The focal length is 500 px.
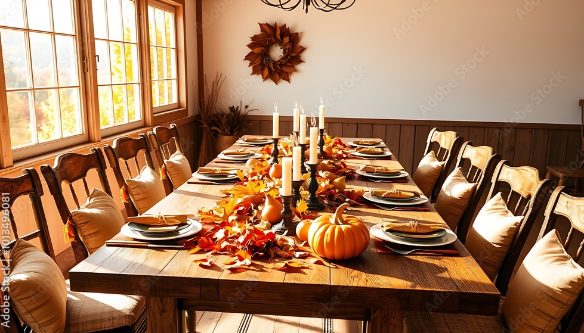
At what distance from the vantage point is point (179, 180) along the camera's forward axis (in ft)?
9.94

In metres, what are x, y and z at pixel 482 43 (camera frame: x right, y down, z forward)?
(2.08, -1.35, 5.43)

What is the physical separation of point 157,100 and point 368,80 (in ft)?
7.66

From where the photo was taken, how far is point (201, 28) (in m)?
5.75

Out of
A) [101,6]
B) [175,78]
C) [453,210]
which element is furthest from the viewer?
[175,78]

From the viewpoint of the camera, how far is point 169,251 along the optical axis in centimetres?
164

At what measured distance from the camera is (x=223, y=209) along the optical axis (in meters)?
1.99

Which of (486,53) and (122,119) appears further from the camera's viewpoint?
(486,53)

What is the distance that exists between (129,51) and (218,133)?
176 centimetres

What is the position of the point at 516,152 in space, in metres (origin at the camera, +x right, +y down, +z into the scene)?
(2.54, -0.16, 5.62)

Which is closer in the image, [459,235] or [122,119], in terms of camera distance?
[459,235]

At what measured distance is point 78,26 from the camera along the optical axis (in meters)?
3.34

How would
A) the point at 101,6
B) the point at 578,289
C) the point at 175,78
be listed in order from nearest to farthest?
the point at 578,289 → the point at 101,6 → the point at 175,78

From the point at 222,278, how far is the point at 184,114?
4.28 m

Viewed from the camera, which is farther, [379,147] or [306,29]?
[306,29]

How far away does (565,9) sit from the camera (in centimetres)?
526

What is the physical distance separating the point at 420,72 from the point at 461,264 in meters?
4.32

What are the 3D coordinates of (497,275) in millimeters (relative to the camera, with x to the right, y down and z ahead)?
(847, 449, 2047)

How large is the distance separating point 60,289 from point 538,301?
153 centimetres

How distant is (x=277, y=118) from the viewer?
2.54 m

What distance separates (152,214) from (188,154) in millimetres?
3772

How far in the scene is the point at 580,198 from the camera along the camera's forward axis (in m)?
1.66

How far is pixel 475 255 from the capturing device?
2.11 m
